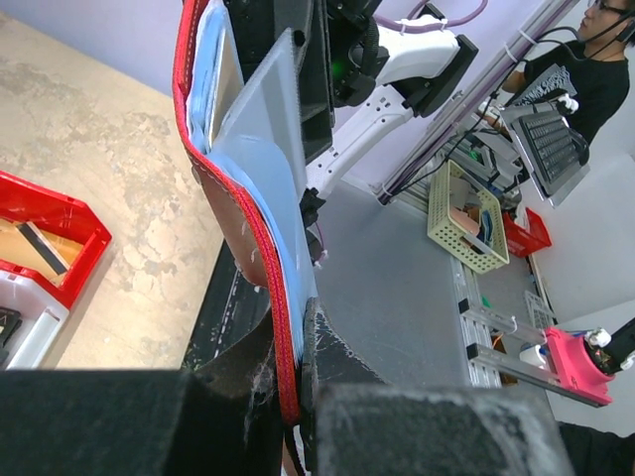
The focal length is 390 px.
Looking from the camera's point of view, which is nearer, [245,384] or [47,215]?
[245,384]

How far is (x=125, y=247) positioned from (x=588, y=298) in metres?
3.033

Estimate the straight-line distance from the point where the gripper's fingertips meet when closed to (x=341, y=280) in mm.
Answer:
599

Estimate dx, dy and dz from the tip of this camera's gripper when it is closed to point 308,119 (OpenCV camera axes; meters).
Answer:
(0.000, -0.097, 0.081)

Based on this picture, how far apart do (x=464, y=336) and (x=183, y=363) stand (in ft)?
1.945

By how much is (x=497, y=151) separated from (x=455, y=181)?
0.666ft

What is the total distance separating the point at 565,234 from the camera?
9.959ft

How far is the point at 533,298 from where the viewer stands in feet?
9.398

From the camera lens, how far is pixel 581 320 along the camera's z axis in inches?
103.63

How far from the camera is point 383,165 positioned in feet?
3.088

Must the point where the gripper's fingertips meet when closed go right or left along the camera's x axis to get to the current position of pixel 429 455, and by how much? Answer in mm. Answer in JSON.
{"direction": "right", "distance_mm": 16}

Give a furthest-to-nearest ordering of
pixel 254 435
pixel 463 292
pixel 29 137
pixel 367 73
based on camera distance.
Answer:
1. pixel 463 292
2. pixel 29 137
3. pixel 367 73
4. pixel 254 435

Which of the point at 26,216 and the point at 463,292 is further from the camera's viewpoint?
the point at 463,292

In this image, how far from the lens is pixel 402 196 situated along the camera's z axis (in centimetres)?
104.6

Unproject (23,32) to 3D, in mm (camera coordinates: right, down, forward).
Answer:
(-547, -382, 699)

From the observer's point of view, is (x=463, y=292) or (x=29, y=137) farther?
(x=463, y=292)

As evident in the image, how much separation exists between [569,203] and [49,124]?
348.0 centimetres

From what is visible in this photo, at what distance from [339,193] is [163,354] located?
0.535 m

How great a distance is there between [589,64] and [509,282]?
5.602 feet

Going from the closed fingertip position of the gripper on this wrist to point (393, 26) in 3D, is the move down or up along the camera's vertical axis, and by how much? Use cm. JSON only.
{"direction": "up", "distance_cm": 25.8}

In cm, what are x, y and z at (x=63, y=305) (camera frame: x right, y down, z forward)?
(-29.9, 7.4, 44.1)

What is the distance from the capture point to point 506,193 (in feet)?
4.724

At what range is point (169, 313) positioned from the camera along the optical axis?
1.772ft

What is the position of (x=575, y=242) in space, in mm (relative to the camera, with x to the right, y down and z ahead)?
(1934, 8, 2913)

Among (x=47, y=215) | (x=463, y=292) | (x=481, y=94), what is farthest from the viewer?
(x=463, y=292)

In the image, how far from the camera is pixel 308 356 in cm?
8.9

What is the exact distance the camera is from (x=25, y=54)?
0.673 meters
